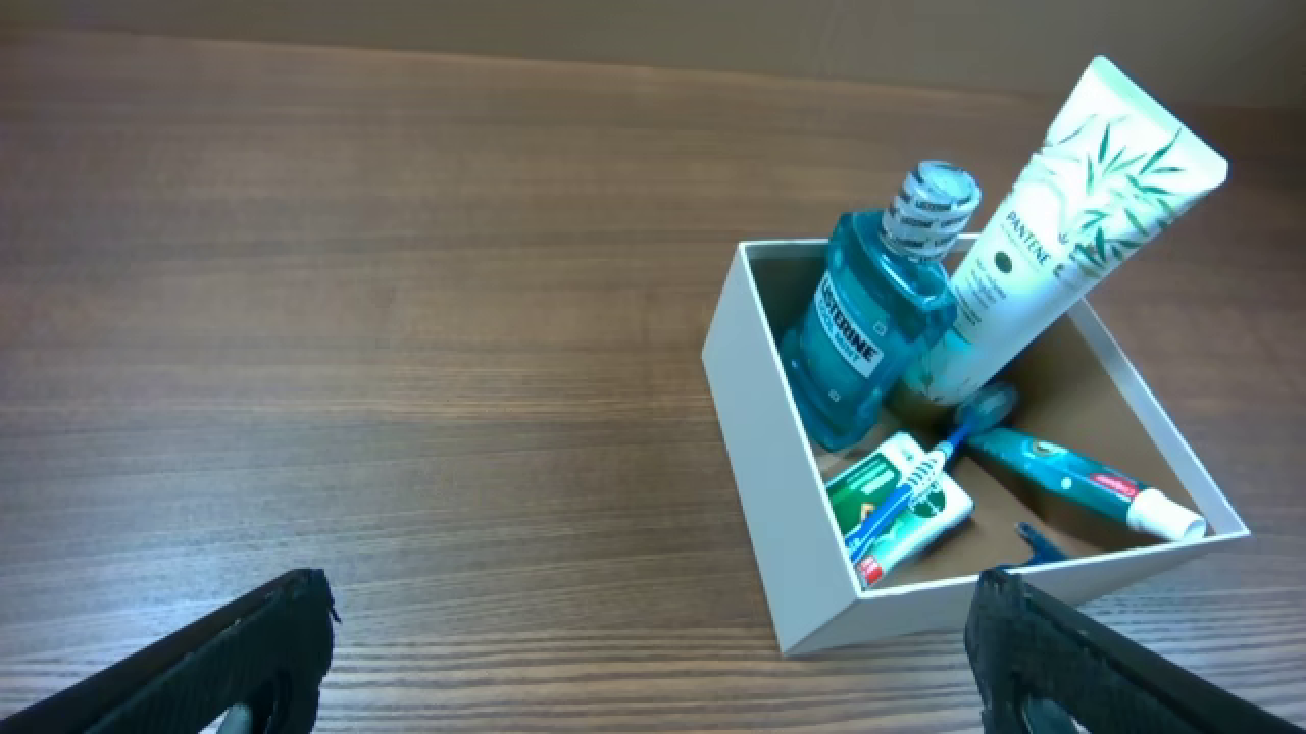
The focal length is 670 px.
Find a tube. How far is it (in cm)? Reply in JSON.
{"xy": [1123, 170], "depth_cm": 26.8}
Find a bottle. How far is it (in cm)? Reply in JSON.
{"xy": [882, 312], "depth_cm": 30.5}
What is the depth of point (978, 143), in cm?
60.5
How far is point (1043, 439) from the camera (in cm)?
38.1
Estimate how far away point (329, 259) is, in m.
0.43
